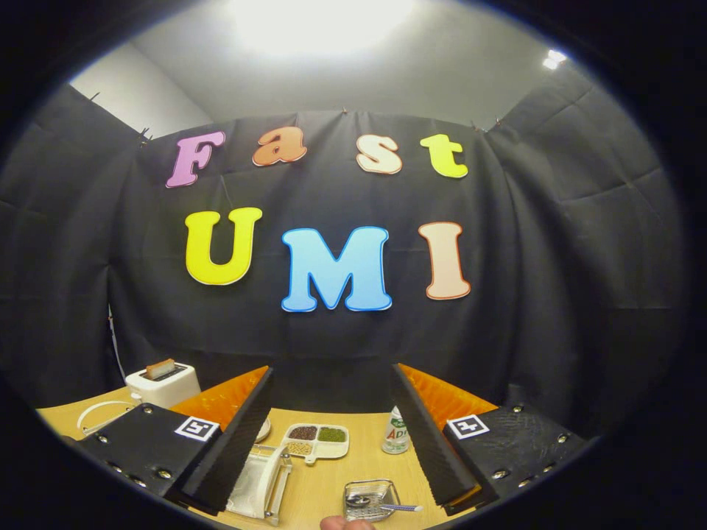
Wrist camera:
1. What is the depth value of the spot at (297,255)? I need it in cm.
74.3 cm
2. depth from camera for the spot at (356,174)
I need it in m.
0.800 m
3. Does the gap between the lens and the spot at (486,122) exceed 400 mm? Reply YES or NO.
YES
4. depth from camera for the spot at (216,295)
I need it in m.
0.702 m
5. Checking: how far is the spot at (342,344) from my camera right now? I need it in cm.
71.3 cm
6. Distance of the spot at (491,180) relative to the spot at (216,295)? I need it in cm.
114.4 cm
